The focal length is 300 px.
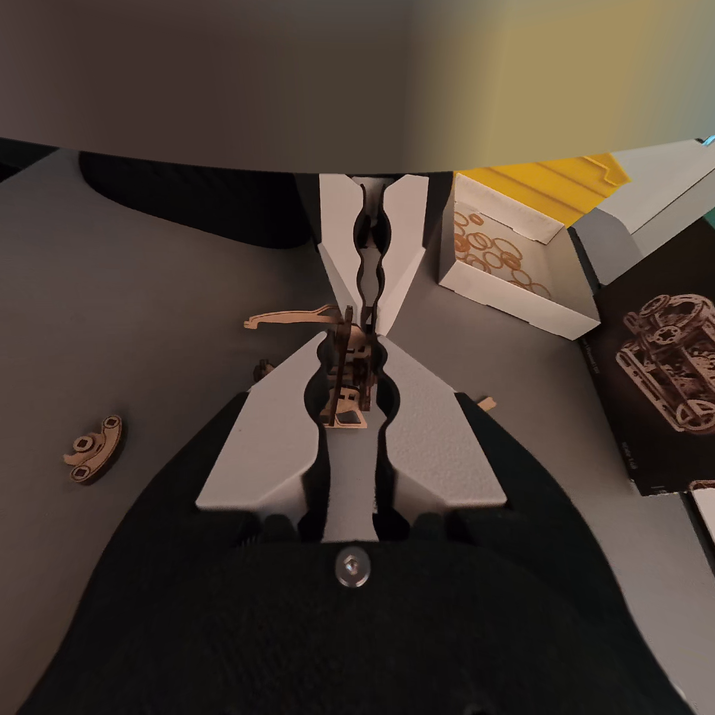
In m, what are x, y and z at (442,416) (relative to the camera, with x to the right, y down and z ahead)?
(0.024, 0.017, 0.086)

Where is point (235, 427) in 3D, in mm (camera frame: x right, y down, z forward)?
(-33, 19, 82)

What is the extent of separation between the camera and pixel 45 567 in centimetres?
12.4

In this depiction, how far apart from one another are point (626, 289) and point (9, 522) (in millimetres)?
466

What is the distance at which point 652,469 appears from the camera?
0.24m

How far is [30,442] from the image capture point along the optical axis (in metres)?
0.14

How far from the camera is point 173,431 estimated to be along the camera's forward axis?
0.538 feet

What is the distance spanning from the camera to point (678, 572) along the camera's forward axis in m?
0.22

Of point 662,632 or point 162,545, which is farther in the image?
point 662,632

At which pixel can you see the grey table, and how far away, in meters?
(135, 309), 0.192 meters

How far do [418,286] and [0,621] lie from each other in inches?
12.44

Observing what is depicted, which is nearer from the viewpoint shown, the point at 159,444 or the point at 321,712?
the point at 321,712

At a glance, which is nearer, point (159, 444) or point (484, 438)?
point (484, 438)

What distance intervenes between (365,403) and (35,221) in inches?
9.86

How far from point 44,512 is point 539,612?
7.43 inches

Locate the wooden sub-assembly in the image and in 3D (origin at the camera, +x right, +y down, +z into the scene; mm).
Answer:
[348, 381], at (-5, 13, 168)

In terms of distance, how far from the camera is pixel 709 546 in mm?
245

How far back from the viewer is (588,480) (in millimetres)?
239

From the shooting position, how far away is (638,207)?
252.7 cm
